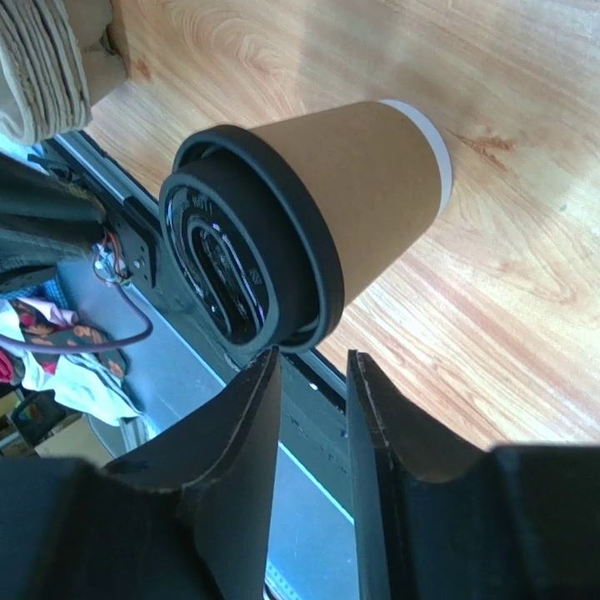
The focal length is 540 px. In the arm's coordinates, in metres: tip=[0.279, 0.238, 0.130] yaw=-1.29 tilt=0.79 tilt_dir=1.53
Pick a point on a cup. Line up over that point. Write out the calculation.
Cup: pixel (350, 176)
Spot straight below the gripper: (515, 211)
Error right in the picture ≈ -0.034 m
Error up in the picture ≈ 0.026 m
Picture right, in the arm's axes = (cos(yaw), sin(yaw)) = (cos(-1.29), sin(-1.29)) = (0.277, -0.961)
Picture up, in the arm's axes = (-sin(yaw), cos(yaw)) = (0.961, 0.277)
Move = error right · picture right + error up · picture up = -0.034 · (0.277, -0.961) + 0.026 · (0.961, 0.277) = (0.016, 0.040) m
Goal = tip + move = (0.279, 0.238) + (0.016, 0.040) = (0.295, 0.278) m
Distance to move = √(0.016² + 0.040²) = 0.043 m
Lined up before the move (within 0.02 m)? 0.043 ≥ 0.02, so no
